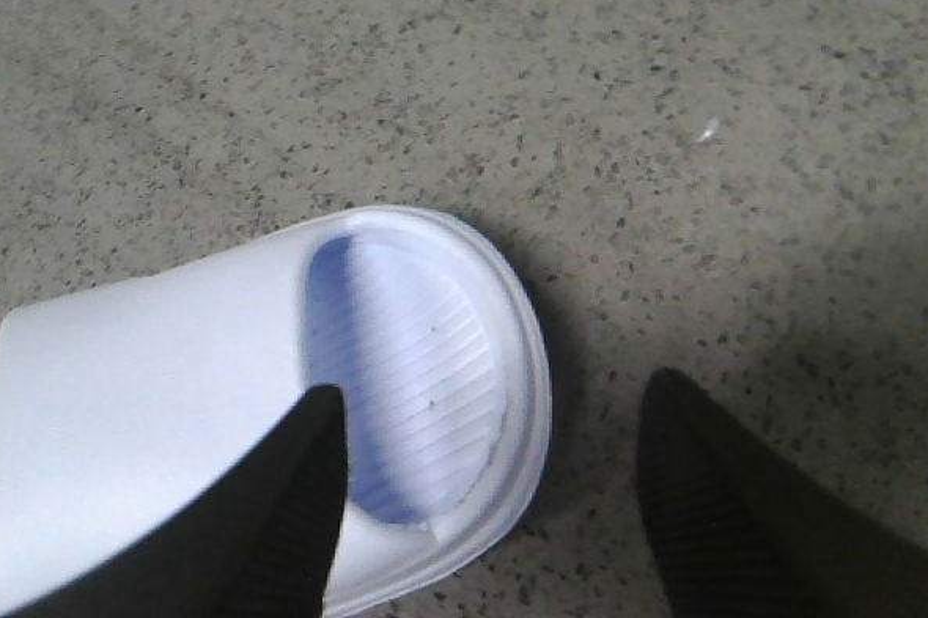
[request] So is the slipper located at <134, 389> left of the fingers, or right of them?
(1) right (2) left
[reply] (2) left
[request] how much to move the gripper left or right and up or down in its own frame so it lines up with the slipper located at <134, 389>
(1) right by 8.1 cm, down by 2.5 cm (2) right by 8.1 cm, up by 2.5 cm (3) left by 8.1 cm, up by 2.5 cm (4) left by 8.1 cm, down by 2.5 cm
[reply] (4) left by 8.1 cm, down by 2.5 cm
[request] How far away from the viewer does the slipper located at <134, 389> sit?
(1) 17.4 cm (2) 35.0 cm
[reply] (1) 17.4 cm
